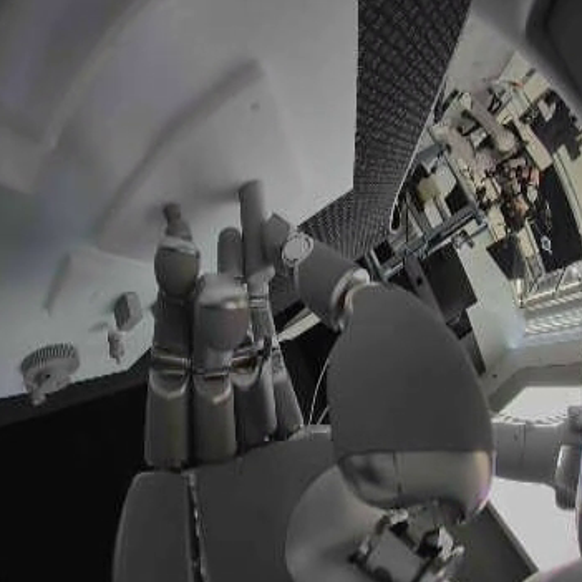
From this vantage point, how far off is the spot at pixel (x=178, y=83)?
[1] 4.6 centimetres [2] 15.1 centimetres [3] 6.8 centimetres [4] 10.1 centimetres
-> 3
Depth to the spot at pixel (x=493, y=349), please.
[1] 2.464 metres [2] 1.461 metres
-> 1
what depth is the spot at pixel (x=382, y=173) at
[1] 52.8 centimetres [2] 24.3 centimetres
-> 2
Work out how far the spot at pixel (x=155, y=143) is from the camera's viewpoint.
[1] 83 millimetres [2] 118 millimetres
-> 1
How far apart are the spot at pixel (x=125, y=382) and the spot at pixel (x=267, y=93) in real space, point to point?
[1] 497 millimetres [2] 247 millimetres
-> 1
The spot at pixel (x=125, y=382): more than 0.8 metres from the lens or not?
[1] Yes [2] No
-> 2
